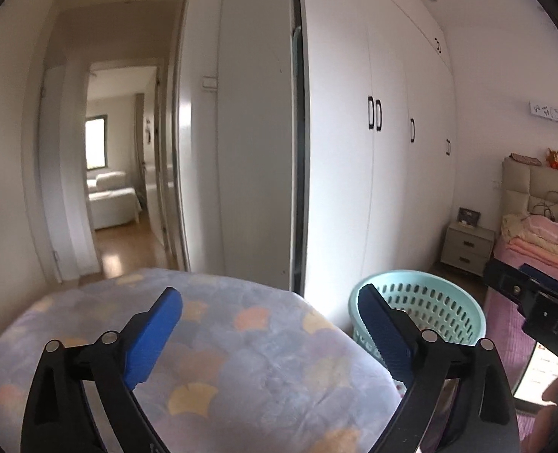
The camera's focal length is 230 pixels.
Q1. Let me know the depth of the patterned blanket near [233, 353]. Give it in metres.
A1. ~0.239 m

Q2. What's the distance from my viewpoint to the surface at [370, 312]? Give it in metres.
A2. ~0.096 m

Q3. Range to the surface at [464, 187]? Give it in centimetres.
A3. ~168.3 cm

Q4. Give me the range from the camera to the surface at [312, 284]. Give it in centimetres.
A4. ~70.4 cm

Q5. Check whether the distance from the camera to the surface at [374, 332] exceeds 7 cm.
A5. Yes

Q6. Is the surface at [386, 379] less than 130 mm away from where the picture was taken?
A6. No

